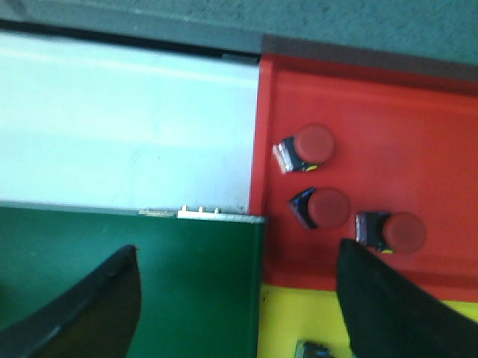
(1) How much further along its pointing direction must the tool tip go to reach the level of the red tray at (404, 128), in cm? Reply in plain English.
Solution: 30.8 cm in the pointing direction.
(2) what sideways move puts the gripper in line with the red tray at (404, 128), in cm? Reply in plain English.
Solution: Should be 18.2 cm right.
